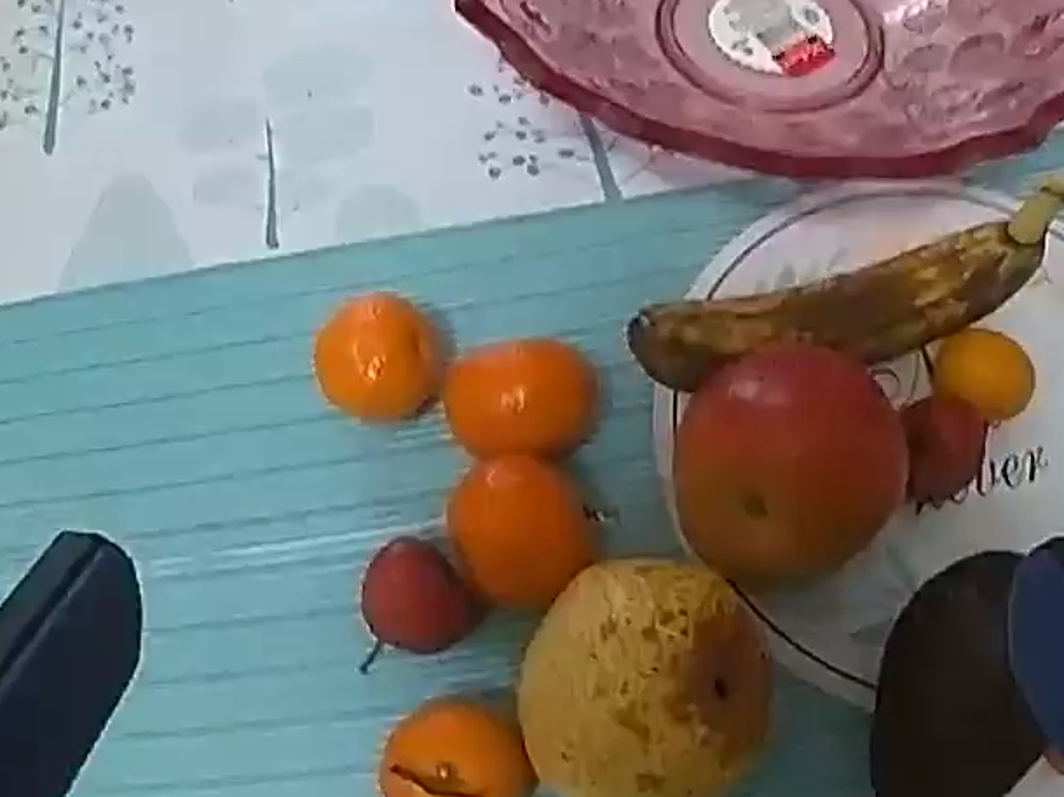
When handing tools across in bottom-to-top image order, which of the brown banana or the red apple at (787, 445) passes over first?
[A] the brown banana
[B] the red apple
[B] the red apple
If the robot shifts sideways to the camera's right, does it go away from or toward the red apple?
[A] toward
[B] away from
[A] toward
